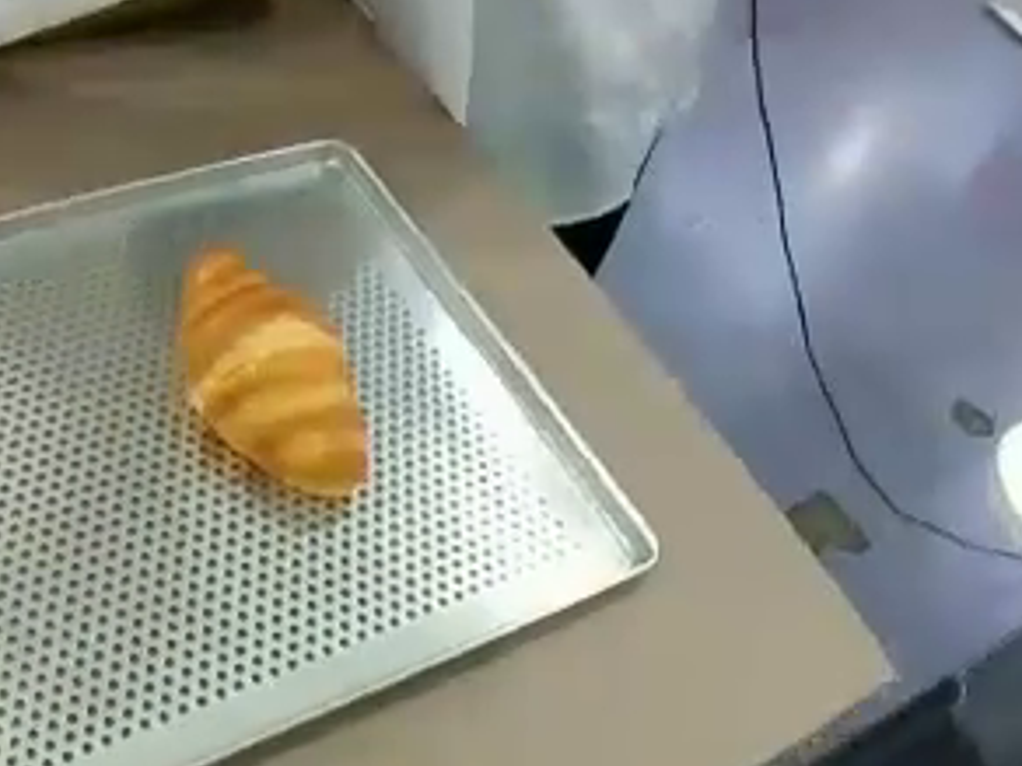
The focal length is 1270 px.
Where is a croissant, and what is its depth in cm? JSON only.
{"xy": [260, 355], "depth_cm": 53.5}
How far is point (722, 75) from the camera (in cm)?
242.9
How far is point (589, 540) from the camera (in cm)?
57.4
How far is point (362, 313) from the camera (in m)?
0.626
